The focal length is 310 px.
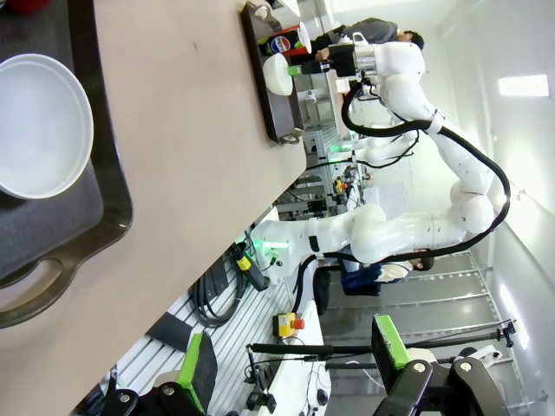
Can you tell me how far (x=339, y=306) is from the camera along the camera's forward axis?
366.9cm

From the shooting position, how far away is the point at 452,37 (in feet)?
11.232

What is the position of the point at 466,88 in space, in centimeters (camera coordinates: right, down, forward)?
(260.6, -168.2, 340.1)

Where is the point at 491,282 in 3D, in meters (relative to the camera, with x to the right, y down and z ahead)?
(2.765, 0.855, 3.209)

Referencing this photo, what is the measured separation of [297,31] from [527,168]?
305.6 centimetres

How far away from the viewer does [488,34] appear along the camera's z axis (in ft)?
8.465

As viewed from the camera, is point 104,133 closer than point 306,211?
Yes

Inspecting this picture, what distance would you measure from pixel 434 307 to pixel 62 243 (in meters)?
3.899

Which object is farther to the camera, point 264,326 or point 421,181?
point 421,181

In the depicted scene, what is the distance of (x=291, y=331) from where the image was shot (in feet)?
3.594

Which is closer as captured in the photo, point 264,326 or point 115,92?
point 115,92

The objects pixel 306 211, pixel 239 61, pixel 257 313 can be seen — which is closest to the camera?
pixel 239 61

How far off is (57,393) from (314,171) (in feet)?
9.421

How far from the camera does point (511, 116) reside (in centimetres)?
257.4

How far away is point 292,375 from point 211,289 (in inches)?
20.97

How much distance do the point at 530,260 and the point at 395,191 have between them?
1823mm

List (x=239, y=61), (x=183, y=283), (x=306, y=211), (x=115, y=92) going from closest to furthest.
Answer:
(x=115, y=92), (x=183, y=283), (x=239, y=61), (x=306, y=211)

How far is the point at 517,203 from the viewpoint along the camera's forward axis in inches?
105.07

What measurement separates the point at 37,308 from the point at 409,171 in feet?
13.694

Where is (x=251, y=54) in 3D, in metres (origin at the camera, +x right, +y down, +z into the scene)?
(-0.048, -0.413, 0.736)

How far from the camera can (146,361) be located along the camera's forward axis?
1.894 feet

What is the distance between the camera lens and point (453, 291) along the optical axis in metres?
3.404

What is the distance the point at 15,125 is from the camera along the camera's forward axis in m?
0.200
